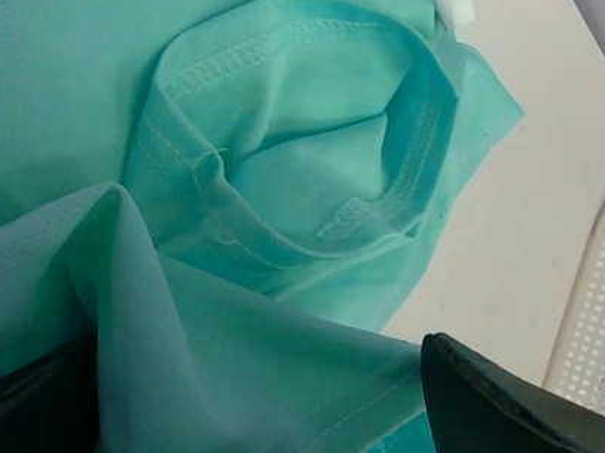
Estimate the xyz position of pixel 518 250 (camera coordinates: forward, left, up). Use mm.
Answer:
(473, -173, -20)

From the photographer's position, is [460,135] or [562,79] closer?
[460,135]

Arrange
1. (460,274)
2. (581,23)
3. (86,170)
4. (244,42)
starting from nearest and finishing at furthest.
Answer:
(86,170) < (244,42) < (460,274) < (581,23)

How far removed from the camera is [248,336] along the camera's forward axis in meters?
0.134

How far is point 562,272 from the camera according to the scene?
59.0cm

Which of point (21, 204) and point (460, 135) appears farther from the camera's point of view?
point (460, 135)

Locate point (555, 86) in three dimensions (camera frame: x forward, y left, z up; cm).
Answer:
(43.9, -18.4, 10.1)

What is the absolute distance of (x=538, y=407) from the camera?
3.62 inches

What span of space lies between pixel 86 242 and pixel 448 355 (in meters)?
0.080

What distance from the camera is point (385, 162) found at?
0.209 meters

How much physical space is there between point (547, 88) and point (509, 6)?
3.99 inches

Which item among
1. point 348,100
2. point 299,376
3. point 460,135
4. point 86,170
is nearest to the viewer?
point 299,376

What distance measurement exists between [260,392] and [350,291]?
95 millimetres

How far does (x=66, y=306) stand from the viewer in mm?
121

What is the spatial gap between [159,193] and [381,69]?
0.295ft

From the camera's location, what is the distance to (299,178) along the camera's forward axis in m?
0.174

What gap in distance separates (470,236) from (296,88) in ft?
0.778

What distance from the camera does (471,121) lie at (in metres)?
0.256

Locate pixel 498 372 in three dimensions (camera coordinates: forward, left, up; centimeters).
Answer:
(11.2, -3.8, -2.8)

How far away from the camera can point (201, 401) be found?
11.4 centimetres

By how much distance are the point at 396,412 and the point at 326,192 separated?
7.0 centimetres

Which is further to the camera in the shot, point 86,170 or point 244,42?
point 244,42

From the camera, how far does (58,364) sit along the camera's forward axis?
0.114 m
